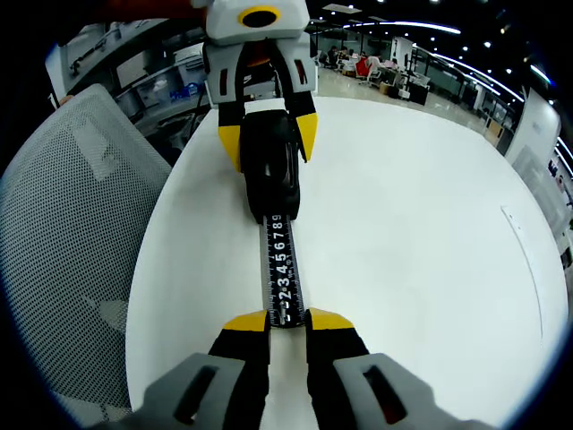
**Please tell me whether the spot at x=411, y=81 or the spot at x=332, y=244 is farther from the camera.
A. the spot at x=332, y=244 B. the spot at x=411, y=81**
B

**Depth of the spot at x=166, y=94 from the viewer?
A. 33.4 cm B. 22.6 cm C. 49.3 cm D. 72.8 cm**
D

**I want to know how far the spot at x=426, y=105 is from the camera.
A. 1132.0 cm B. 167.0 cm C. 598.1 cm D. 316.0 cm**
D

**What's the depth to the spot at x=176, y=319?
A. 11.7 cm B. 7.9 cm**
A

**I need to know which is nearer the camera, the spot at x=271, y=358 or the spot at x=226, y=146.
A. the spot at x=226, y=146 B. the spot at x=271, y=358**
B

